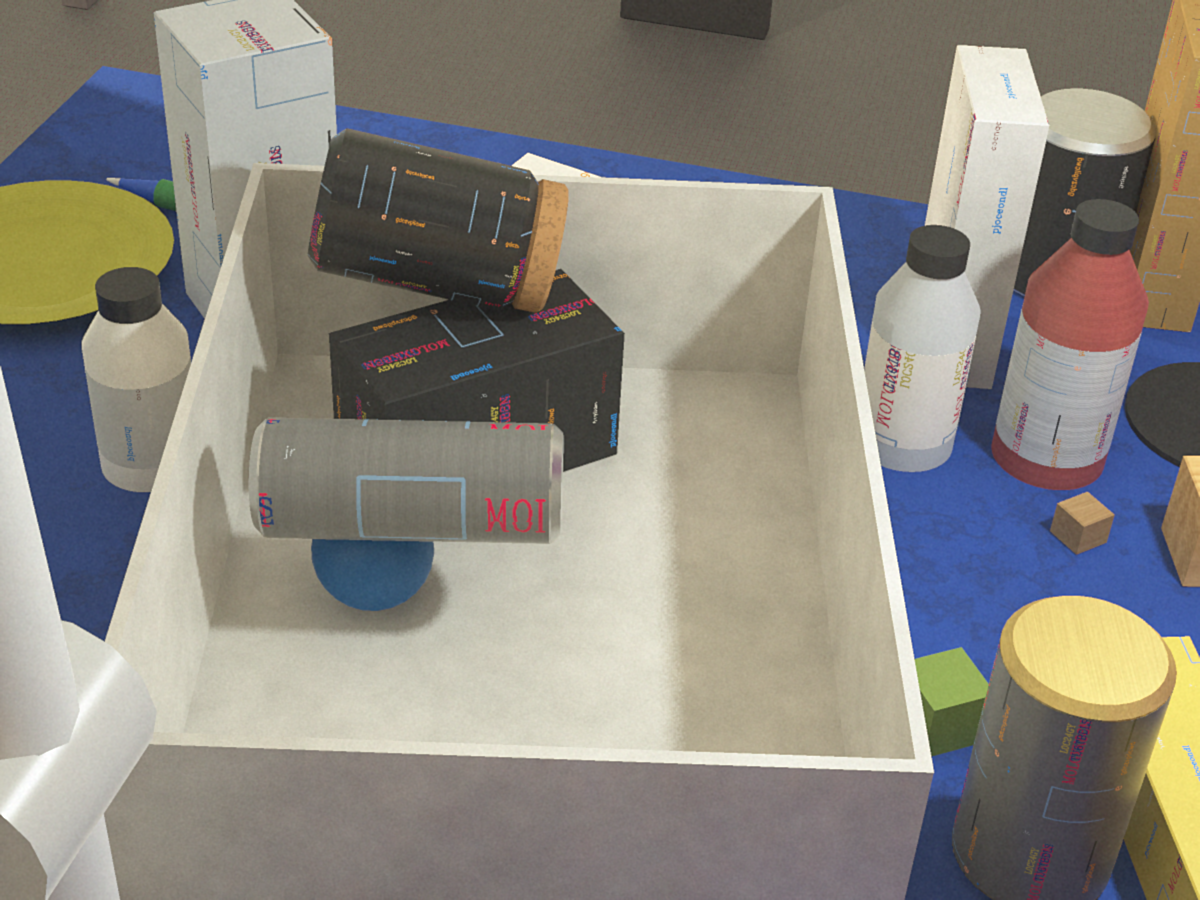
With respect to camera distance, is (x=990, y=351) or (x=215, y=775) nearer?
(x=215, y=775)

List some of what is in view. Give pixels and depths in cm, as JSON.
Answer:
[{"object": "cube", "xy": [1082, 523], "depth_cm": 91.2}]

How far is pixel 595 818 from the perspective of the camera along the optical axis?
2.178ft

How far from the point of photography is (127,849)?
67.7 centimetres

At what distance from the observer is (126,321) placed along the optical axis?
34.54 inches

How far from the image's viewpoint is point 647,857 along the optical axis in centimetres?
67.7

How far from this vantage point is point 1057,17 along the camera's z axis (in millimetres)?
2948

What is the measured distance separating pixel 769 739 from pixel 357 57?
2095 millimetres

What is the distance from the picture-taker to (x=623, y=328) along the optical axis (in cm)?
100.9

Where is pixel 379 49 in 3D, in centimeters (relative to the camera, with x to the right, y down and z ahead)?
(-33.0, -59.9, 275.9)

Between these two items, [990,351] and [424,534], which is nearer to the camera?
[424,534]

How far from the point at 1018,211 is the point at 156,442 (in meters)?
0.455

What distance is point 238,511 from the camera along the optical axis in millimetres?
917

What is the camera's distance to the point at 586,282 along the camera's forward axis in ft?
3.251

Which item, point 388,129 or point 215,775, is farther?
point 388,129

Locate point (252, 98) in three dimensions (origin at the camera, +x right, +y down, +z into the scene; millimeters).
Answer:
(-177, -179, 941)

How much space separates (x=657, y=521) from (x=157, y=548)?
10.99 inches

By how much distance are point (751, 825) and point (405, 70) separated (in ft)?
7.172
